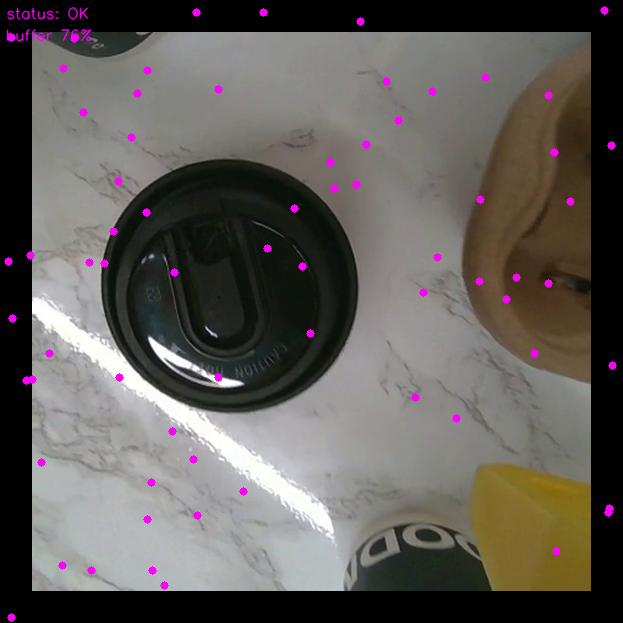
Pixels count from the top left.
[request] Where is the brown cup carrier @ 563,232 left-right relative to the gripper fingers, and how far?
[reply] Right by 11.9 cm.
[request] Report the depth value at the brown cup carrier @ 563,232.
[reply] 18.5 cm.
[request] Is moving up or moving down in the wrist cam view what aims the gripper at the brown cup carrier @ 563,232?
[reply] Up.
